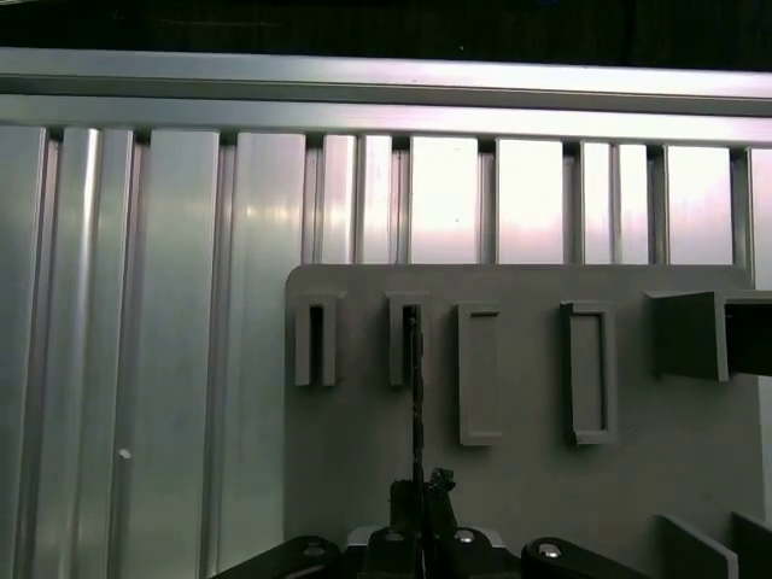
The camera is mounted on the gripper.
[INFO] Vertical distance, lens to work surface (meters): 0.212
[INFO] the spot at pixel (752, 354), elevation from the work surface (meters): 0.022
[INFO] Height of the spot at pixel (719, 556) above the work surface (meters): 0.041
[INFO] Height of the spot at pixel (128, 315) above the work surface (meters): 0.000
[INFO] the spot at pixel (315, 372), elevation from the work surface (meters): 0.022
